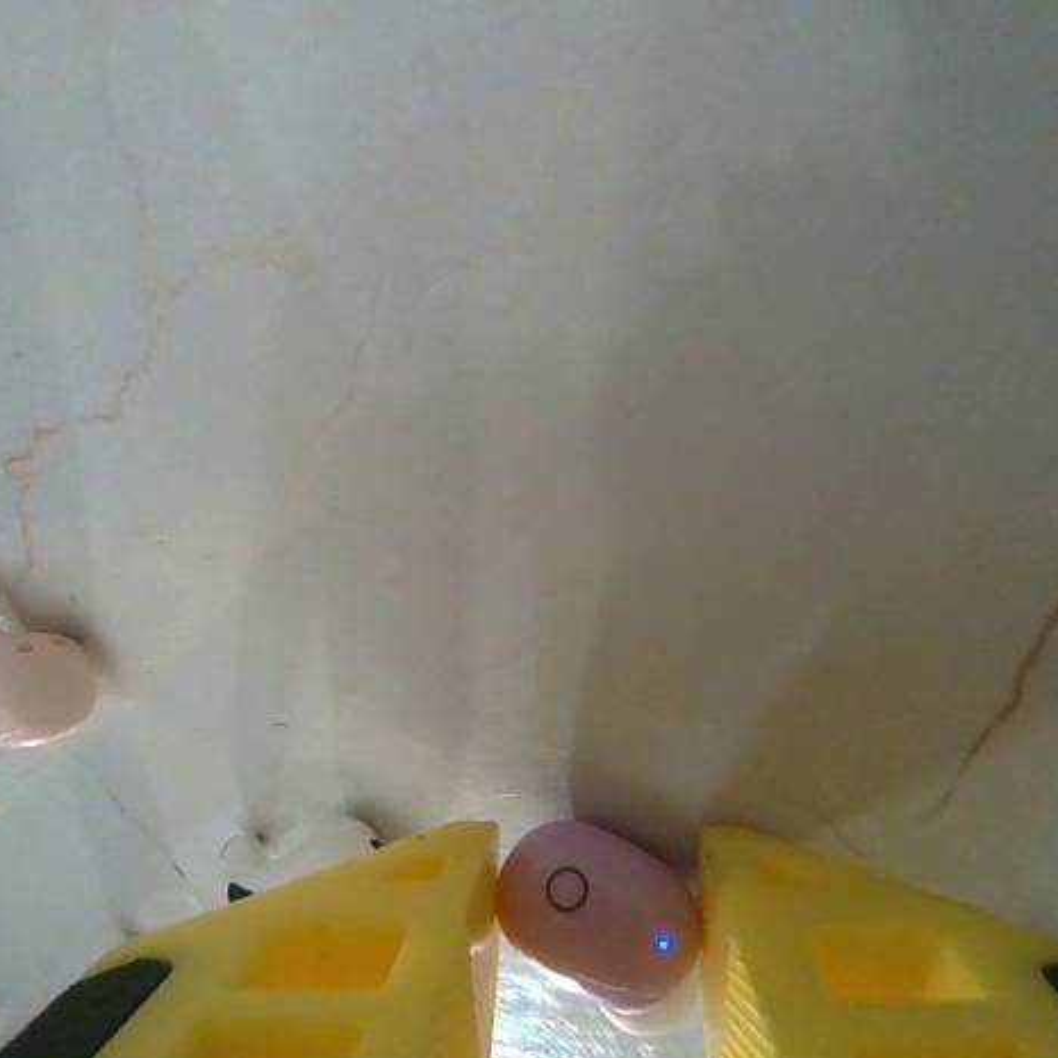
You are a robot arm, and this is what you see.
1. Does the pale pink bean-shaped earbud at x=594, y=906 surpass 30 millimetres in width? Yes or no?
no
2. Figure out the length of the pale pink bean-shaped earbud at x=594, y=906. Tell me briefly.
The actual length of the pale pink bean-shaped earbud at x=594, y=906 is close to 22 millimetres.
